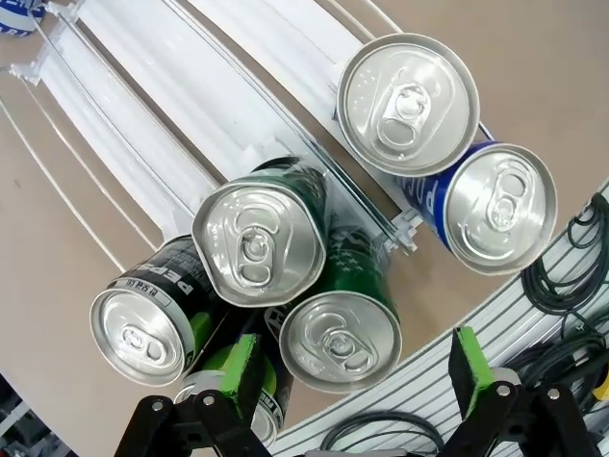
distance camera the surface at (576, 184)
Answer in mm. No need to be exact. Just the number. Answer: 238
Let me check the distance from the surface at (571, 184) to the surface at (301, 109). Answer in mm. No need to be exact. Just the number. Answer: 240
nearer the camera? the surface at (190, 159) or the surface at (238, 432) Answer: surface at (238, 432)
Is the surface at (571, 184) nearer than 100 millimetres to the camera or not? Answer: No
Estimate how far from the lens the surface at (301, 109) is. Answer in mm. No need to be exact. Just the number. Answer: 247
